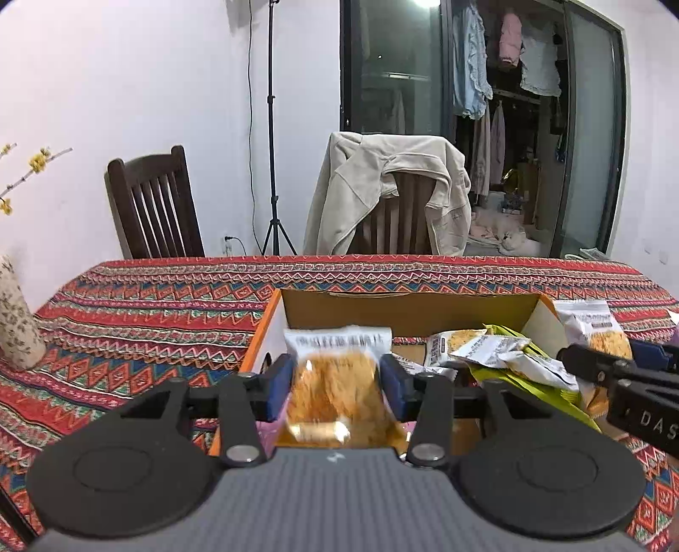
| the patterned red tablecloth seen at 149,306 camera depth | 43.5 cm |
| 3D dist the light stand seen at 272,128 to the dark chair seen at 157,204 | 93.0 cm |
| camera-to-cookie packet seen at 335,399 distance | 12.6 cm |
| camera range to the beige jacket seen at 364,177 | 103.9 cm |
| the orange cardboard box seen at 408,314–the point at 521,170 distance | 382.9 cm |
| the dark chair seen at 157,204 camera depth | 82.0 cm |
| the light stand seen at 272,128 range from camera | 151.7 cm |
